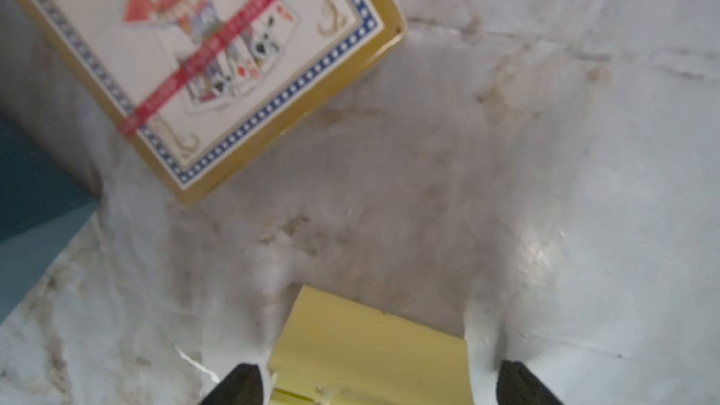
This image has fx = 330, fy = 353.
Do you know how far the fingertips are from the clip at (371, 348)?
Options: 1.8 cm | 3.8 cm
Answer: 1.8 cm
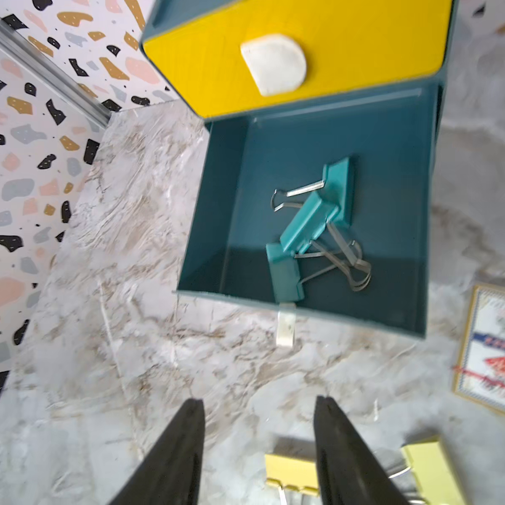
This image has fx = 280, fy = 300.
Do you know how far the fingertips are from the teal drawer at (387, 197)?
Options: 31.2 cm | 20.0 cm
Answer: 20.0 cm
